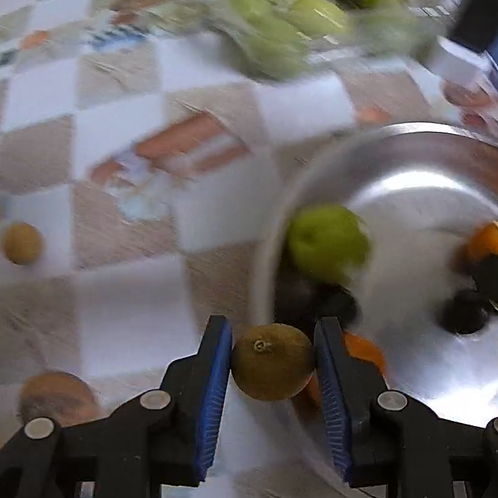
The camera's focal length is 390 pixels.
Turn the image a quarter turn counterclockwise. Which of the brown kiwi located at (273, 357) or the tan round fruit located at (21, 240) would then be further left? the tan round fruit
To crop away whatever lies beyond the brown kiwi, on the side opposite the tan round fruit located at (21, 240), which edge of the image would you trim, right or left? right
Would the tan round fruit located at (21, 240) survive a crop that discards the right half of the image? yes
Would the brown kiwi need a longer hook than the green fruit located at (326, 240) to pull it in to the camera? no
Treating the picture as a map oriented with south at the top, which is further south: the brown kiwi or the tan round fruit located at (21, 240)? the tan round fruit
